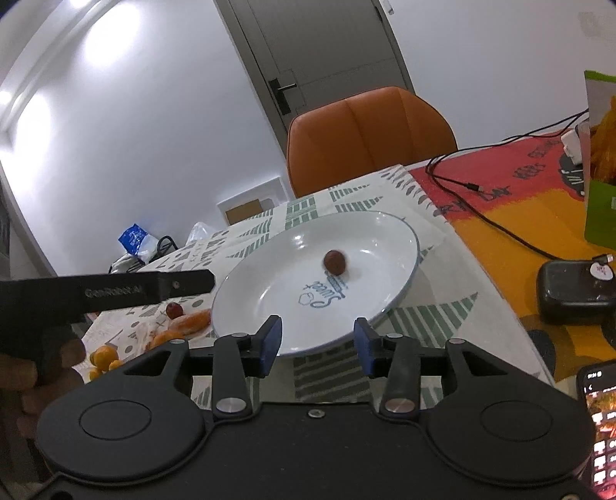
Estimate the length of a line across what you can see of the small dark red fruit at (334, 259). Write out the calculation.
Physical size: about 2.5 cm
Opposite edges: (334, 250), (334, 275)
Size in the image = 275 - 250 = 25 px
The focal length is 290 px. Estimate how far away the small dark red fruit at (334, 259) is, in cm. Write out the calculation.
Distance = focal length * physical size / size in the image = 290 * 2.5 / 25 = 29.0 cm
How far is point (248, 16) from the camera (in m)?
1.222
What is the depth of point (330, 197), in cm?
50.8
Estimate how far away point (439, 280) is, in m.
0.233
